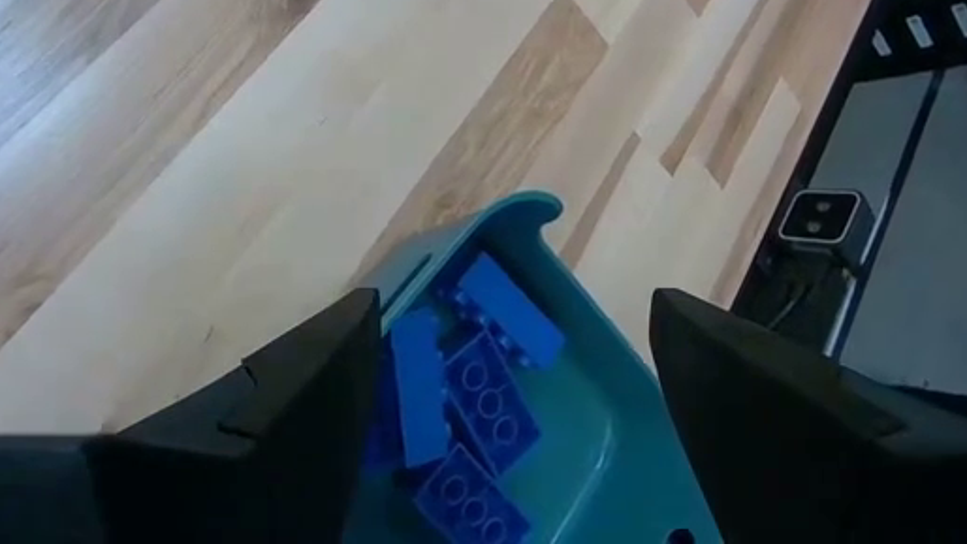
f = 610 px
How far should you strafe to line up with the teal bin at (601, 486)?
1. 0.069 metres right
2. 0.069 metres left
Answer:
1
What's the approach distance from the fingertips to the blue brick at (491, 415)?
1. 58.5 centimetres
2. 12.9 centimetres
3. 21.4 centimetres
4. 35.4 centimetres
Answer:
2
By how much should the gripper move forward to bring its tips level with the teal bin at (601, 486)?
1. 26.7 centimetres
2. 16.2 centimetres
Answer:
2
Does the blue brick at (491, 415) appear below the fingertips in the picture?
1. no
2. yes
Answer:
2
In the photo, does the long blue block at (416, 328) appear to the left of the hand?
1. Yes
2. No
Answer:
1
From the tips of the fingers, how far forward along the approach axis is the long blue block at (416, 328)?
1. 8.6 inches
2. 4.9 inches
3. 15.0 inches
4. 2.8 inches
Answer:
2
